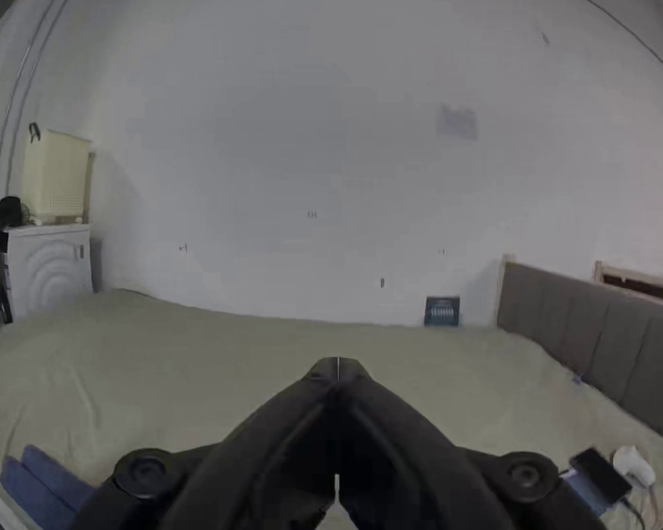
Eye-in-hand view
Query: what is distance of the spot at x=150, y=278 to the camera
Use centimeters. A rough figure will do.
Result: 127 cm.
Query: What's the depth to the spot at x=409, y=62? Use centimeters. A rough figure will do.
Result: 107 cm.
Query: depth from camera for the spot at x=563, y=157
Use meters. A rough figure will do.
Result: 1.11 m.
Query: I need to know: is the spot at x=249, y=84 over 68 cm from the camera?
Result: Yes.
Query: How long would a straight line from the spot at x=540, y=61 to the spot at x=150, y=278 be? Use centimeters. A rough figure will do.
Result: 261 cm.
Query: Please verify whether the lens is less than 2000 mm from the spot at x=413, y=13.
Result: Yes.
